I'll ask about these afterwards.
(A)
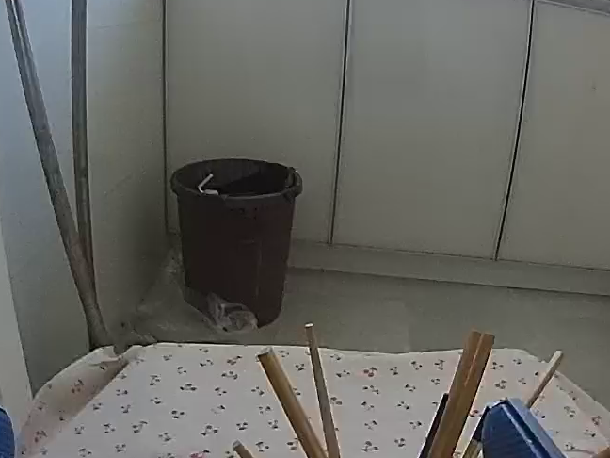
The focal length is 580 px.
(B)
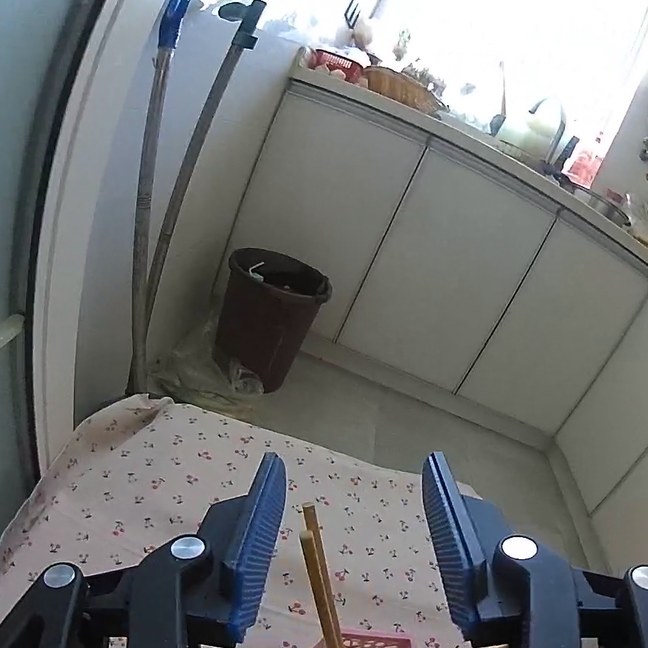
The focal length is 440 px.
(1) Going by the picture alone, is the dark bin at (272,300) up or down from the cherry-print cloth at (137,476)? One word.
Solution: up
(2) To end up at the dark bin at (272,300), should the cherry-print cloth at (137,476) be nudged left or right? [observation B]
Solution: right
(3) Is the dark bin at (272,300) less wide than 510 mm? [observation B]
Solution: yes
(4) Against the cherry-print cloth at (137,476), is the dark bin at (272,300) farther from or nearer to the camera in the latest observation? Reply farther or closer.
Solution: farther
